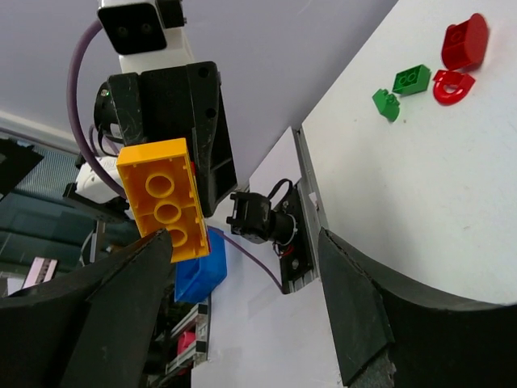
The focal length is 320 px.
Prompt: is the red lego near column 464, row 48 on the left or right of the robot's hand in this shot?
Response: Right

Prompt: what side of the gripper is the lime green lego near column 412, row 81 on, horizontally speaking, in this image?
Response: Right

